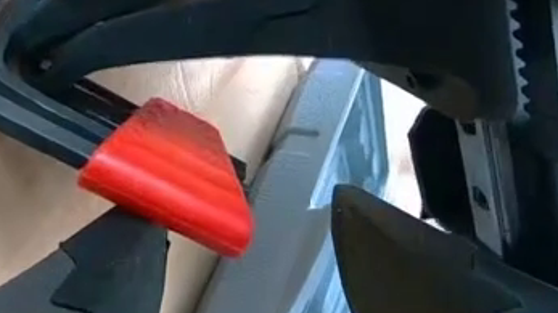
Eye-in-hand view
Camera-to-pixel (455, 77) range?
Approximately 10.1 centimeters
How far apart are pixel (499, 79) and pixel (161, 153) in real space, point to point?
Approximately 6.4 centimeters
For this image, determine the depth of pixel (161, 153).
Approximately 10.1 centimeters
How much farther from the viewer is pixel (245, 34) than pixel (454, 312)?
Approximately 3.2 centimeters
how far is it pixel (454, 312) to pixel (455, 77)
Approximately 4.9 centimeters
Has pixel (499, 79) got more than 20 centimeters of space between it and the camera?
No
